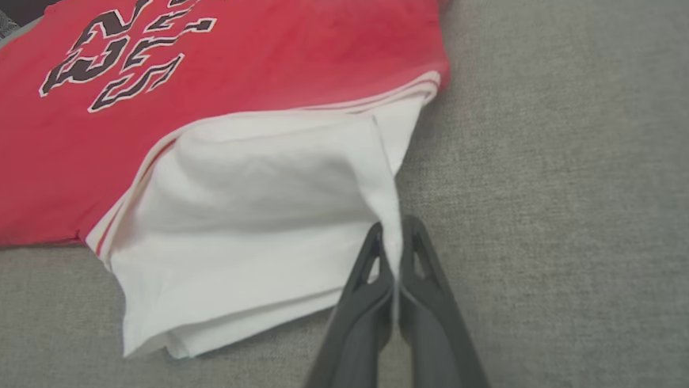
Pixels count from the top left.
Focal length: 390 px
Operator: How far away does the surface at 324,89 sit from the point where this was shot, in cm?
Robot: 15.4 centimetres
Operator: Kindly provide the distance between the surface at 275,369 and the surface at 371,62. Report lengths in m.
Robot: 0.114 metres
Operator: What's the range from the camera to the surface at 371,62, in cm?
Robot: 15.6 centimetres
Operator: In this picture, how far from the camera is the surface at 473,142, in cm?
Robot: 12.4 centimetres
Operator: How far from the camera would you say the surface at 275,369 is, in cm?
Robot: 12.6 centimetres
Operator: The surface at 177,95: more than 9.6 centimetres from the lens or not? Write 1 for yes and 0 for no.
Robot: 1
